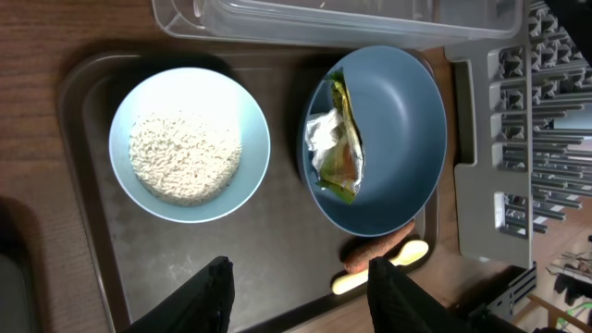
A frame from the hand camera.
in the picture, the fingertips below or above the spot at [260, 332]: above
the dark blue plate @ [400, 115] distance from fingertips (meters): 0.32
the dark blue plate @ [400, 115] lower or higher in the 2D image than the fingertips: higher
